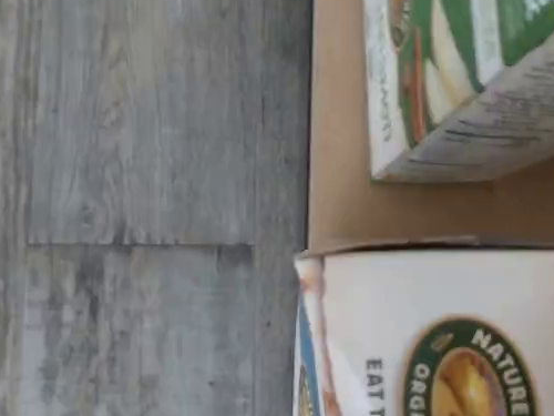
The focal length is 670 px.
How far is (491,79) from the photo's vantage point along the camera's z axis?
0.175 metres

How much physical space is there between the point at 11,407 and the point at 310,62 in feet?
0.853

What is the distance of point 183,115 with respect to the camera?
418mm

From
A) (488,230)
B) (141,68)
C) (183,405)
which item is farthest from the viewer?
(141,68)

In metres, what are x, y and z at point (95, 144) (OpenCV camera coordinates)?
(-0.110, -0.038, 0.414)

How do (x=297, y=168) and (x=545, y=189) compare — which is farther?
(x=297, y=168)

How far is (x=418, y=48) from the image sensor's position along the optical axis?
233 millimetres

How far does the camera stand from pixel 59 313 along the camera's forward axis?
398 mm

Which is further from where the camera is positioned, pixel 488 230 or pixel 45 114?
pixel 45 114

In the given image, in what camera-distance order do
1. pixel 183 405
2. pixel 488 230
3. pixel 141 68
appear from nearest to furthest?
pixel 488 230, pixel 183 405, pixel 141 68

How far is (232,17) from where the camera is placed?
42.8cm

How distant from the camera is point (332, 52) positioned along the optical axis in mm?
343

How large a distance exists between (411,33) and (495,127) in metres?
0.052

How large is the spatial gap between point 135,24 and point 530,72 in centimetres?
31.2

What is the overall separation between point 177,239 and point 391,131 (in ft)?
0.574

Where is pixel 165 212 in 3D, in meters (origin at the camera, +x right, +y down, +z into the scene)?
(-0.067, 0.003, 0.409)

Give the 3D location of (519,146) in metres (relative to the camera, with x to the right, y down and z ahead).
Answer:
(0.088, -0.022, 0.240)

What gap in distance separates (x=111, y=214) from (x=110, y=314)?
0.059 meters

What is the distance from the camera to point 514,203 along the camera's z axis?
333mm

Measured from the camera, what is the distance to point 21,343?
396 millimetres

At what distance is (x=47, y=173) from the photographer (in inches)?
16.15

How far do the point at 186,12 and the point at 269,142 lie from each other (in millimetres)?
98

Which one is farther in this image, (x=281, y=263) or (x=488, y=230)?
(x=281, y=263)
